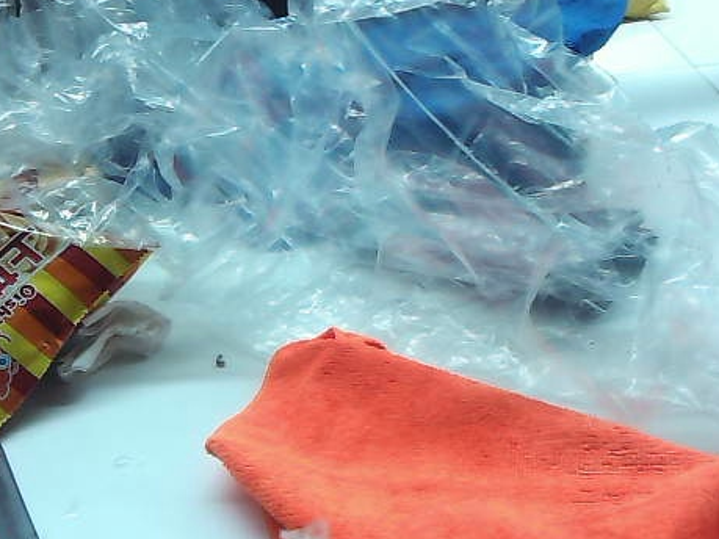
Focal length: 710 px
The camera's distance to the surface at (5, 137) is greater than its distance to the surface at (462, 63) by 14.3 cm.
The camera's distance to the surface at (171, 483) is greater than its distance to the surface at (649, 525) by 9.1 cm.
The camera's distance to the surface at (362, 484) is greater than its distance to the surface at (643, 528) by 5.2 cm.
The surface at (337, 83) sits 33.5 cm from the camera.
